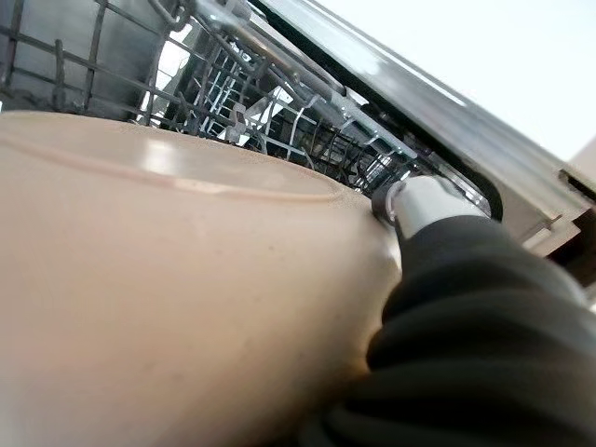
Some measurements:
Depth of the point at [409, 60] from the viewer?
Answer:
22.0 centimeters
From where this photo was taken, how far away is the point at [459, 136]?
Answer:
22.1 centimeters
